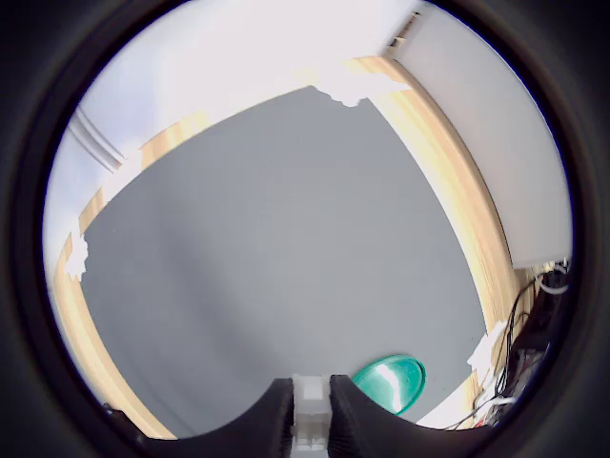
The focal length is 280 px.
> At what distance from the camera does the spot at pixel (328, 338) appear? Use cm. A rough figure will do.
~20 centimetres
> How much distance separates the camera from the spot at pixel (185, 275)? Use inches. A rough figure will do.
~8 inches
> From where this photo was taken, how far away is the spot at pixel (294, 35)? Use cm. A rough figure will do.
~17 centimetres
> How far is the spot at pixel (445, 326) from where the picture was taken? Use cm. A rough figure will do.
~22 centimetres
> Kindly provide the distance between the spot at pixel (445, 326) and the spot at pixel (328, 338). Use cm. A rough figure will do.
~12 centimetres
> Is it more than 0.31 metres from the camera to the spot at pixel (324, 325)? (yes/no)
no
